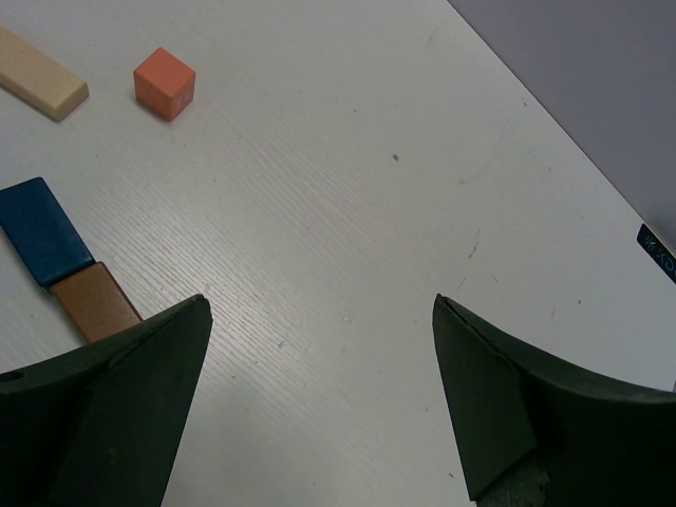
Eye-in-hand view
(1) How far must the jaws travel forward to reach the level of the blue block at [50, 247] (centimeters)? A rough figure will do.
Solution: 7 cm
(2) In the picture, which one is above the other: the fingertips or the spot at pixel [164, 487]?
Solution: The fingertips
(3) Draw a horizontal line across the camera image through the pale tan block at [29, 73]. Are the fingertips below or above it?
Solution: Below
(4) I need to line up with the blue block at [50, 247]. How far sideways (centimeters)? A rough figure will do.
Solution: Left: 15 cm
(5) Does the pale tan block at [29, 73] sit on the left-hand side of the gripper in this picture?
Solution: Yes
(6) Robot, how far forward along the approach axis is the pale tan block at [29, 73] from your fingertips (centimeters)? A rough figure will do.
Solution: 17 cm
